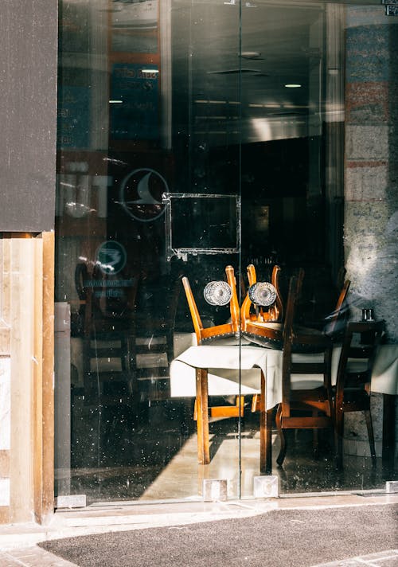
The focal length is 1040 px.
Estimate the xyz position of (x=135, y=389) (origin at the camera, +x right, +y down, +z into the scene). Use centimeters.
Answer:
(-40, 67, 656)

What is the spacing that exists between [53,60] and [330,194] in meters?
2.00

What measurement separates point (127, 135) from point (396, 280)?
204 cm

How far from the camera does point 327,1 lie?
6809mm

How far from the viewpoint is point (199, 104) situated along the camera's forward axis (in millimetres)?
6547

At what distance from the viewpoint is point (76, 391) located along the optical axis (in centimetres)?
643

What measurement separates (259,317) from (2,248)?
1731 mm

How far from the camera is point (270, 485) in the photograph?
21.8ft

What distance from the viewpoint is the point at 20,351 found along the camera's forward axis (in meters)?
6.03

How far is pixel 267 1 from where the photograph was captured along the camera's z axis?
6.65 m

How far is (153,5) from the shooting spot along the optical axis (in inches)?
257

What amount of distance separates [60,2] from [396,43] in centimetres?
222

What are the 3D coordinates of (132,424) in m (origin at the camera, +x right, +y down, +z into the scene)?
(-0.42, 0.88, 6.55)

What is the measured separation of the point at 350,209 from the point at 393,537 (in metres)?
2.20

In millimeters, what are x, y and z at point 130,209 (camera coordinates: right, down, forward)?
(-424, -463, 6500)

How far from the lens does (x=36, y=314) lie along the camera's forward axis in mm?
6035

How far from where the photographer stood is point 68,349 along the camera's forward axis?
6.38 meters

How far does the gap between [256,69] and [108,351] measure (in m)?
2.00
